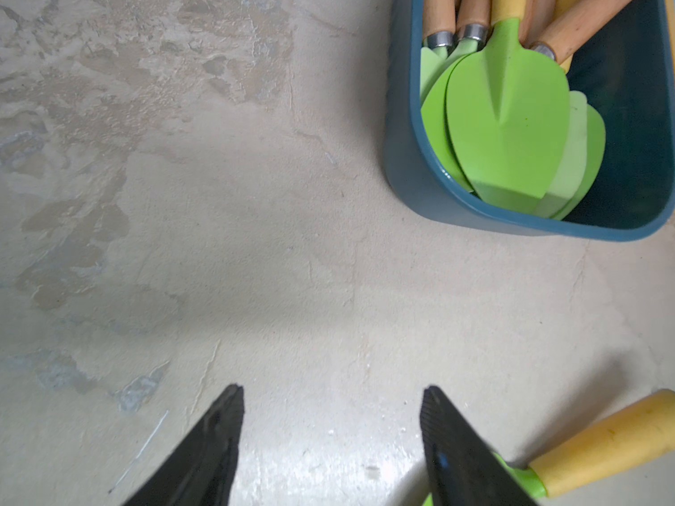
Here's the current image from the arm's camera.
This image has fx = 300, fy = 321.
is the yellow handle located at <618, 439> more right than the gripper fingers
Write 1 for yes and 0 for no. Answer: 1
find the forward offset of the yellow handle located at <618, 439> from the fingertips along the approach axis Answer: 4.4 centimeters
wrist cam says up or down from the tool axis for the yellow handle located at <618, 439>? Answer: down
